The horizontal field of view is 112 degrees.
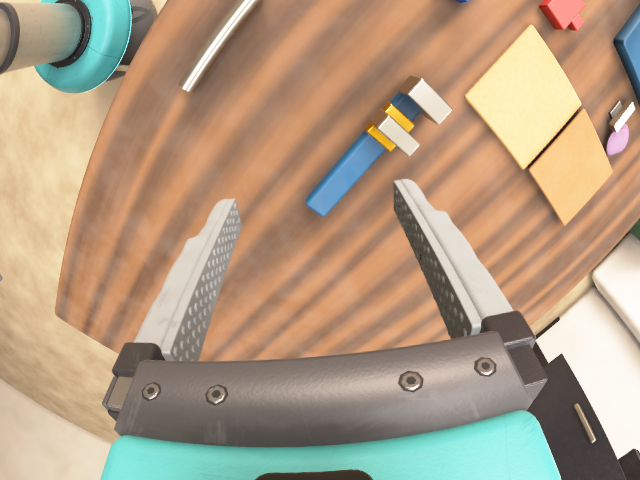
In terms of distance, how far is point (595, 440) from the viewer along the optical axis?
1.09 meters

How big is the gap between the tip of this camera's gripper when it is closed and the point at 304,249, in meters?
0.22

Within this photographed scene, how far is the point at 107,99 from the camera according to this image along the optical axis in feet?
3.29

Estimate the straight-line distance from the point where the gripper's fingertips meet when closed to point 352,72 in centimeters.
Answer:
17.7

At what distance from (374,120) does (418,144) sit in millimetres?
44

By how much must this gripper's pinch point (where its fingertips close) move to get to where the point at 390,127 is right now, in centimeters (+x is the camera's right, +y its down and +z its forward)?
(6.0, -7.4, 8.8)

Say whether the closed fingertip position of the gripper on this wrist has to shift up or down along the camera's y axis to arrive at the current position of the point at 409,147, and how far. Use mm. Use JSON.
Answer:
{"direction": "up", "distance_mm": 60}

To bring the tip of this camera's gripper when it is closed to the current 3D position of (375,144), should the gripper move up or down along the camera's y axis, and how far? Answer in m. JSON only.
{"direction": "up", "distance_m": 0.071}

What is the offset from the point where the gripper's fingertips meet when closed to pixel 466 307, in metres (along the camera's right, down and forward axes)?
(0.042, 0.037, -0.085)

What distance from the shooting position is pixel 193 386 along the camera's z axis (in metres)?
0.06

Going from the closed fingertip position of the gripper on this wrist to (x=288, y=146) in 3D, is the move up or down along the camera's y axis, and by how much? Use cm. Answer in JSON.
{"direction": "up", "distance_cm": 7.3}

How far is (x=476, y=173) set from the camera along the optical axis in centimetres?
33.3

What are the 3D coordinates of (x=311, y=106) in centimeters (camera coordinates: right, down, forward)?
(-0.8, -12.6, 29.3)

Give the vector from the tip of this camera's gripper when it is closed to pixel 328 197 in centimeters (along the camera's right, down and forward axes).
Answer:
(1.1, -2.3, 15.8)

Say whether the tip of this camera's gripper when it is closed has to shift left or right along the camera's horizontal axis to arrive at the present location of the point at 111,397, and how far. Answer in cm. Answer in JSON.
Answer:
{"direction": "left", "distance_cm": 5.0}

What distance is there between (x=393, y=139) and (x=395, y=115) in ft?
0.11

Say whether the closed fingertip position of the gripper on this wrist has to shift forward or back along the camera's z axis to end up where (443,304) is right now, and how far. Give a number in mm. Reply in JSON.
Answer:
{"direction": "back", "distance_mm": 69}

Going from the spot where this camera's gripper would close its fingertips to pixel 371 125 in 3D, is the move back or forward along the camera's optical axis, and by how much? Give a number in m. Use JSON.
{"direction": "forward", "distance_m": 0.117}

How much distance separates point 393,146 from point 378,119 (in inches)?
1.56

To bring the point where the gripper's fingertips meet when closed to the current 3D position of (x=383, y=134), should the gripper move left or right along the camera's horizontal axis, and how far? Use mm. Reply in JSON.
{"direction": "right", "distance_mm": 55}
